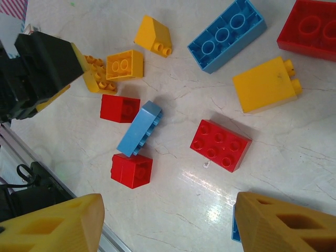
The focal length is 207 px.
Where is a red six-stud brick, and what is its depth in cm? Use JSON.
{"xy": [220, 146], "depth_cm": 19.0}
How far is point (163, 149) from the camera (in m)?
0.250
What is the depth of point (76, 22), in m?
0.352
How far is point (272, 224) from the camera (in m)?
0.063
